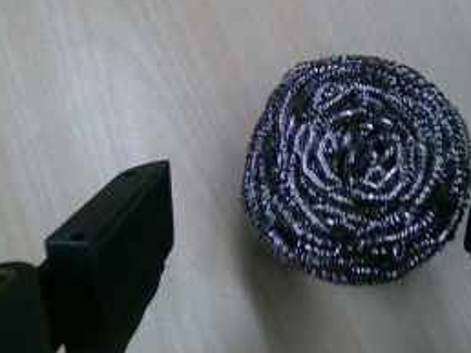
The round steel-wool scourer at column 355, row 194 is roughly 5.3 cm across.
